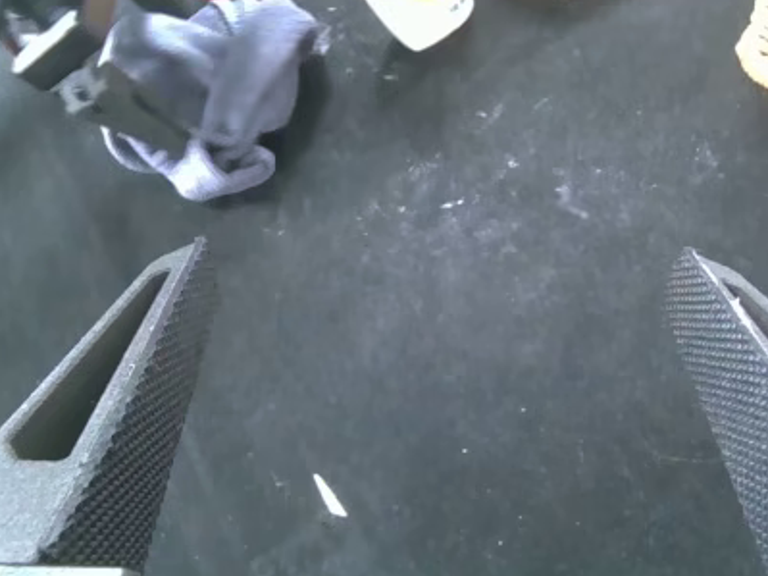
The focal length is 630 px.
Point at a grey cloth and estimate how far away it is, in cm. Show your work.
Pixel: (212, 62)
Edge pixels: (206, 4), (216, 194)
Apparent size = sqrt((216 - 206)^2 + (194 - 4)^2) = 190 px
Physical size ≈ 11.0 cm
Depth = focal length * physical size / apparent size = 630 * 11.0 / 190 = 36.5 cm
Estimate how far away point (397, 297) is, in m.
0.299
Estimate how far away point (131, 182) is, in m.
0.396
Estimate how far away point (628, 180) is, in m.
0.287
